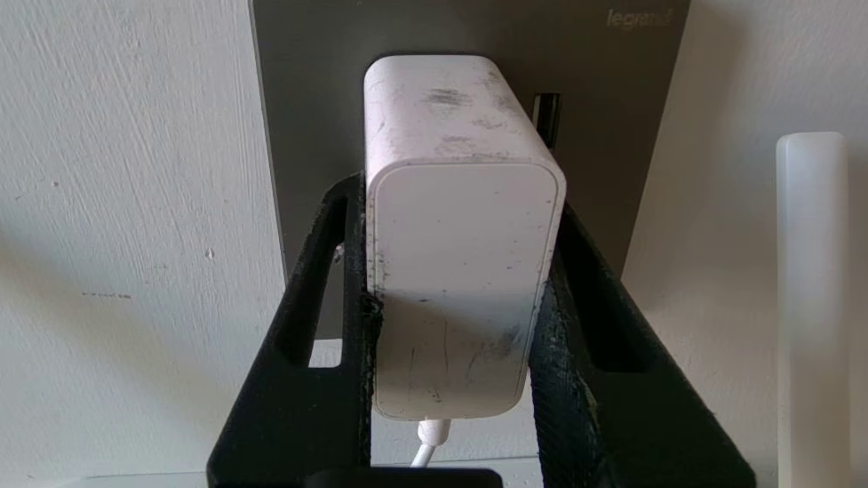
Ignore everything else; how wide is the white adapter at [465, 182]? No need to be exact. Use a full sentence. Edge to edge, the white adapter at [465, 182] spans 3 cm.
From the camera's point of view, is the dark grey wall socket at [580, 42] or the white adapter at [465, 182] farther away? Use a full sentence. Out of the white adapter at [465, 182] and the dark grey wall socket at [580, 42], the one further from the camera is the dark grey wall socket.
Give the true size of the white adapter at [465, 182] along its longest axis. No need to be exact. Use a full sentence. Judging from the image, the white adapter at [465, 182] is about 7 cm long.
